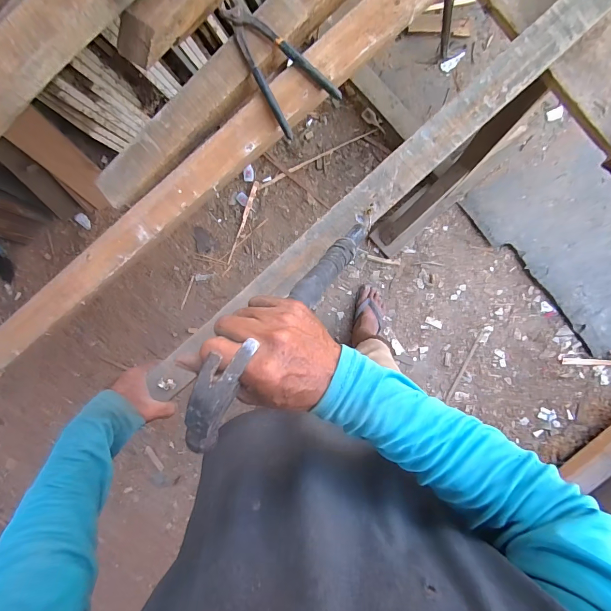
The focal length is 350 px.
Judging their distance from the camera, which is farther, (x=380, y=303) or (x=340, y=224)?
(x=380, y=303)

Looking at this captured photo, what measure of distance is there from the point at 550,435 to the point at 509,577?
49.75 inches

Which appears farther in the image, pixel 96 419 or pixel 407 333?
pixel 407 333

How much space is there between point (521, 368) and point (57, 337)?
5.443 feet

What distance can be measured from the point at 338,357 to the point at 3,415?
1.542 m

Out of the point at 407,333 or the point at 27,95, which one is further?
the point at 407,333

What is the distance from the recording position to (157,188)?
548 millimetres

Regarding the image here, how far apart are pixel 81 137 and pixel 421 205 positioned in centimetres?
113.2

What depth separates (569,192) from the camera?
1.218m

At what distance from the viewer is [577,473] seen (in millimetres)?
1164

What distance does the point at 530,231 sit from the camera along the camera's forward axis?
1210 millimetres

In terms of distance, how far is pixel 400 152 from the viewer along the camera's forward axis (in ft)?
1.656

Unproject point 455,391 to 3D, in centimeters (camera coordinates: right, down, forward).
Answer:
(53.6, 30.8, 125.2)

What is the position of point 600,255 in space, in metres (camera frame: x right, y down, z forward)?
(0.994, -0.165, 1.205)

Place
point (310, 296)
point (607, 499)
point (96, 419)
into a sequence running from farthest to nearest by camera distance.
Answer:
point (607, 499), point (96, 419), point (310, 296)

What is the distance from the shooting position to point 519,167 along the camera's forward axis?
3.970ft

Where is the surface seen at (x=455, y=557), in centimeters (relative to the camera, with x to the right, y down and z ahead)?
(11.4, 19.3, 26.3)

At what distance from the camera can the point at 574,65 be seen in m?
0.531

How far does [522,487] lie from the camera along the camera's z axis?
0.274 meters

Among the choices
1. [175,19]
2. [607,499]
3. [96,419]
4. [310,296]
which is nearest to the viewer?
[310,296]

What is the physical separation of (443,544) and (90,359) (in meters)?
1.374

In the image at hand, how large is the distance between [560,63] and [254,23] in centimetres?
45.0

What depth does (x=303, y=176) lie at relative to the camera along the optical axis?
1.272 m
